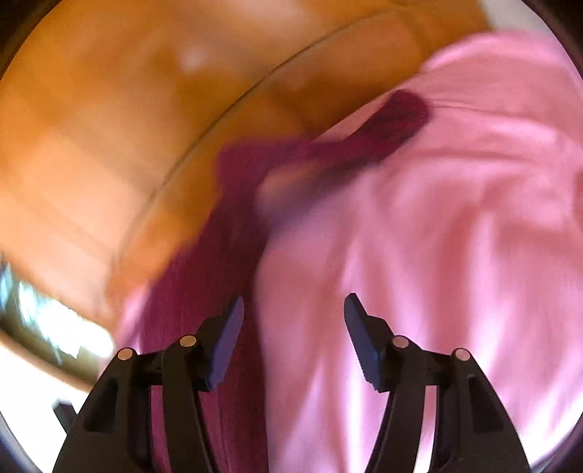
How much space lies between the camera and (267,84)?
379mm

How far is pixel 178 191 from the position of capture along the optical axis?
0.542 metres

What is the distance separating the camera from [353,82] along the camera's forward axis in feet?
1.295

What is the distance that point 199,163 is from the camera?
494 millimetres

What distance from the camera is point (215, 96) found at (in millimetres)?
379

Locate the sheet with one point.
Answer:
(455,236)

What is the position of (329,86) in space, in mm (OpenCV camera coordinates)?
(85, -337, 399)

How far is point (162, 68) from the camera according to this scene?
0.960 feet

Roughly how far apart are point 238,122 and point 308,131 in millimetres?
162

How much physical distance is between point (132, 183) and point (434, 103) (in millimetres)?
695

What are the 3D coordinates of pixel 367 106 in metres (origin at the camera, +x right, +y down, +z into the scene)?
(0.161, -0.283, 0.390)

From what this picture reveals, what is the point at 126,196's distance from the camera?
50.9 cm

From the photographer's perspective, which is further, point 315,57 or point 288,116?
point 288,116

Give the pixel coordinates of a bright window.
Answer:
(55, 320)

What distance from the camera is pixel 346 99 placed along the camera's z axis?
0.428 m

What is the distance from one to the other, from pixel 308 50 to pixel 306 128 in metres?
0.190

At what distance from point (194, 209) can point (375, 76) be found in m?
0.591

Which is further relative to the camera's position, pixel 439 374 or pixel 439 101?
pixel 439 101

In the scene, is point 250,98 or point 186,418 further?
point 250,98
